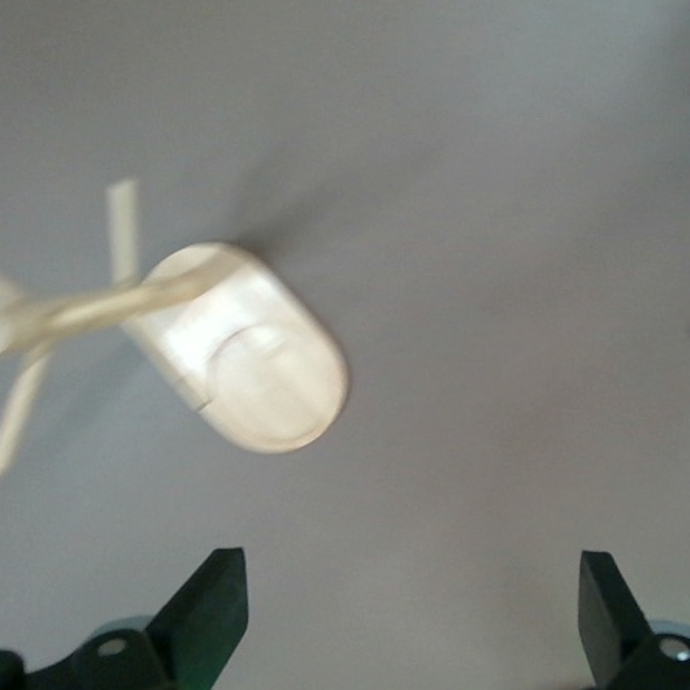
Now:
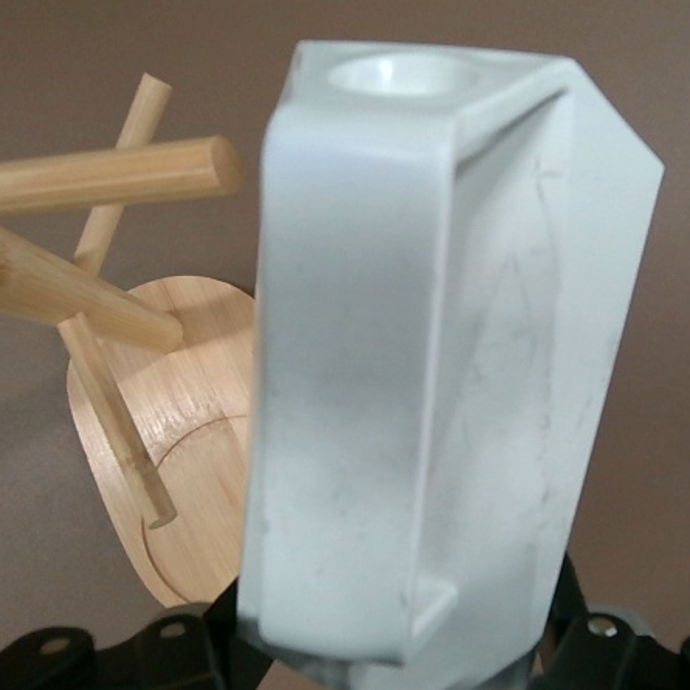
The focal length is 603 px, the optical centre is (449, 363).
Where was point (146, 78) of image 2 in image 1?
[116, 187]
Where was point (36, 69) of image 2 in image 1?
[40, 131]
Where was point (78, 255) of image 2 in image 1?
[118, 281]
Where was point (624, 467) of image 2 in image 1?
[514, 300]
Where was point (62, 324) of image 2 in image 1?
[123, 322]
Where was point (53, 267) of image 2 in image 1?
[108, 302]
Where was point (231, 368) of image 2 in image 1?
[232, 299]
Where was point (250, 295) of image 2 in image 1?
[229, 247]
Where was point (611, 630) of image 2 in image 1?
on the gripper
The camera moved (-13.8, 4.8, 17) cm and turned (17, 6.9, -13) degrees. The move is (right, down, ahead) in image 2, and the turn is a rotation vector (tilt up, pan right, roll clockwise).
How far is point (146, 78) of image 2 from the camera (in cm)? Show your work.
Same point in image 1: (116, 187)
Lens distortion: small
Corrected for the turn = (116, 187) rotated by (-17, -6.9, 13) degrees = (69, 285)
Parallax in y = 285 - 78 = 207 px
Pixels from centre = 285 - 363 = -78 px
Depth = (focal length * move down - pixels from centre * move ahead) / parallax = (603 * 4.8 - (-78) * 17) / 207 = (2894.4 - (-1326)) / 207 = 4220.4 / 207 = 20.4 cm
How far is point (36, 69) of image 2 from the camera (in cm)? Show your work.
Same point in image 1: (40, 131)
Lens distortion: small
Corrected for the turn = (40, 131) rotated by (-17, -6.9, 13) degrees = (14, 217)
Parallax in y = 217 - 69 = 148 px
Pixels from centre = 217 - 363 = -146 px
Depth = (focal length * move down - pixels from centre * move ahead) / parallax = (603 * 4.8 - (-146) * 17) / 148 = (2894.4 - (-2482)) / 148 = 5376.4 / 148 = 36.3 cm
